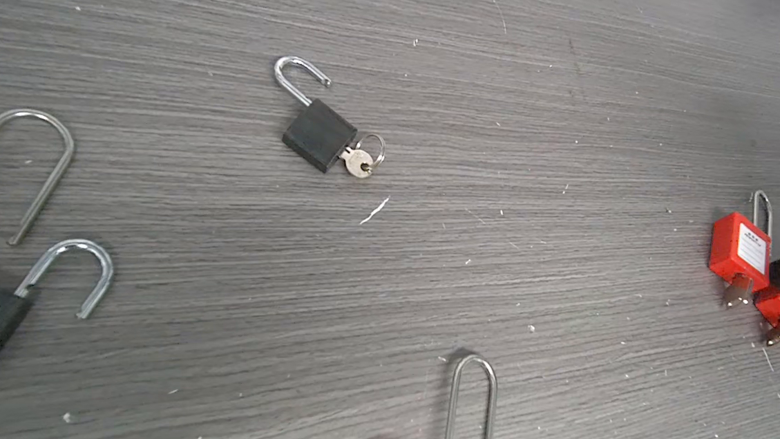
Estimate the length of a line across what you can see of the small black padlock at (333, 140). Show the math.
True size ~ 7.6 cm
Endpoints: (274, 73), (365, 177)
Size in the image = sqrt((365 - 274)**2 + (177 - 73)**2) = 138 px
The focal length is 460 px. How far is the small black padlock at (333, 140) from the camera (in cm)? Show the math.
Distance = focal length * true size / size in the image = 460 * 7.6 / 138 = 25.3 cm
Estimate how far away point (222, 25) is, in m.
0.27
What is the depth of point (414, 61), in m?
0.31
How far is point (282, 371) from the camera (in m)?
0.22
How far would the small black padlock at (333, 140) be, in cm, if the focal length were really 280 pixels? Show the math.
Distance = focal length * true size / size in the image = 280 * 7.6 / 138 = 15.4 cm
